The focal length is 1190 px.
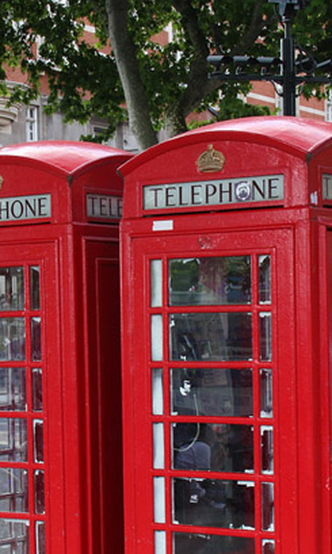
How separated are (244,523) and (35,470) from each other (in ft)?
3.26

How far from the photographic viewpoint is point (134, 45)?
25.0 m

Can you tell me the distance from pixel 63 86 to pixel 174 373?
74.7 ft

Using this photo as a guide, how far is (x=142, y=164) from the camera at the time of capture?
15.5ft

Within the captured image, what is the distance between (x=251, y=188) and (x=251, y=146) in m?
0.16

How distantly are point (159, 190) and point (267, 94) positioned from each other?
45786 millimetres

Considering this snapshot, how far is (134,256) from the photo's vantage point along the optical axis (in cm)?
470

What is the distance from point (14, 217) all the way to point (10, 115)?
34.5 metres

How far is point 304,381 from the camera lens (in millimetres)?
4250

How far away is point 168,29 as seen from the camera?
151 ft

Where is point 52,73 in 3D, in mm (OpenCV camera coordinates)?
(-2558, -4561, 26862)

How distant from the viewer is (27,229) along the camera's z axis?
4.96m

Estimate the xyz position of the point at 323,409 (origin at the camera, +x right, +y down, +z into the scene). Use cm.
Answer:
(57, 48, 426)

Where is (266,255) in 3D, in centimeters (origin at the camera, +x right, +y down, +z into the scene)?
(37, -8, 436)

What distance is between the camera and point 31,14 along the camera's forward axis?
2551 centimetres

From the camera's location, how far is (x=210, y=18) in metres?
24.8

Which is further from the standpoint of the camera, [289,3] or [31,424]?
[289,3]

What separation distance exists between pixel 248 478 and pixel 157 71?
22.5 metres

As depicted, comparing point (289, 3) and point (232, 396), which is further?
point (289, 3)

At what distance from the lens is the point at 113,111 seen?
1081 inches
